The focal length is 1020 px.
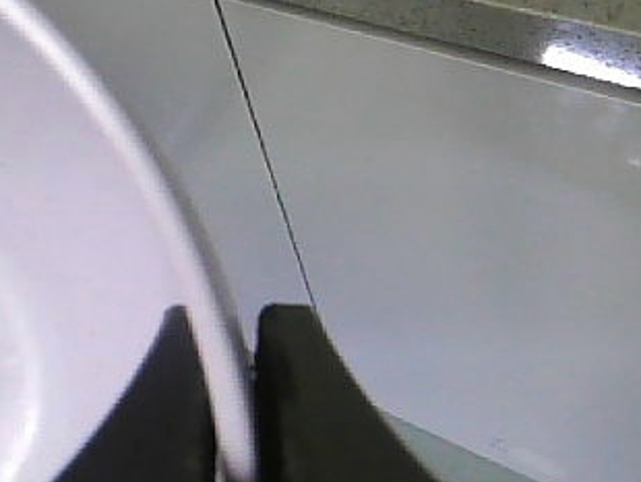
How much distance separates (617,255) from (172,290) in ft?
2.087

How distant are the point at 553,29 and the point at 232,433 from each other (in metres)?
0.504

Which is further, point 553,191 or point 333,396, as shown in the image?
point 553,191

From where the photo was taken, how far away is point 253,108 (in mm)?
806

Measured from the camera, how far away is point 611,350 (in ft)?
2.783

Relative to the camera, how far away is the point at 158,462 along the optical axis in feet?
0.276

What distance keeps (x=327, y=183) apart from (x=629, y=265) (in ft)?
0.791

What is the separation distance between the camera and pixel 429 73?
25.93 inches

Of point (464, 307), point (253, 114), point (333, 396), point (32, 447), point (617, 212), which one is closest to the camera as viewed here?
point (333, 396)

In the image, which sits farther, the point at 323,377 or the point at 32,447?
the point at 32,447

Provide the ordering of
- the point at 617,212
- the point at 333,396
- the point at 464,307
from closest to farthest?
the point at 333,396 → the point at 617,212 → the point at 464,307

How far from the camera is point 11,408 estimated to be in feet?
0.517

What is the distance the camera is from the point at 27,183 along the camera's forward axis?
0.144 metres

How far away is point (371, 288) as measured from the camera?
969mm

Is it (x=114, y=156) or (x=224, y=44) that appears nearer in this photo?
(x=114, y=156)

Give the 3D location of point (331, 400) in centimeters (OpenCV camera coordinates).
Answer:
(0.1, 1.4, 9.6)

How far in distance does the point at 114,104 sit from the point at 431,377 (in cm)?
98.3

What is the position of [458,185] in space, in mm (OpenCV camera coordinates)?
(99, -41, 753)

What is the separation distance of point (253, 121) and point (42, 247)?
678 millimetres

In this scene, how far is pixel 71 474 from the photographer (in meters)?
0.082

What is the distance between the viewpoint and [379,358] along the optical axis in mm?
1106

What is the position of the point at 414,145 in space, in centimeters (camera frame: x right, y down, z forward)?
(6.7, -6.8, 73.8)

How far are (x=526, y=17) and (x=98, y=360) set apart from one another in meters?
0.466
